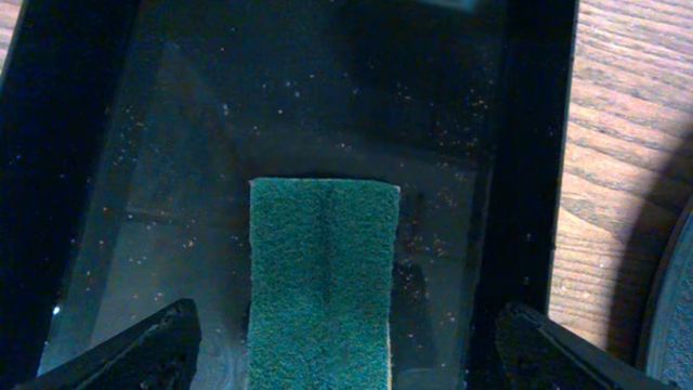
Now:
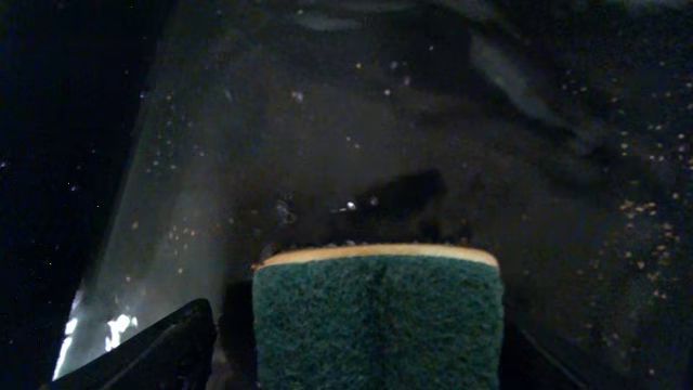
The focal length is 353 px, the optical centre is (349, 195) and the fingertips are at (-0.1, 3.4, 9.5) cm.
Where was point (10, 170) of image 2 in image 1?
[25, 163]
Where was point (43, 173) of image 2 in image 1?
[44, 166]
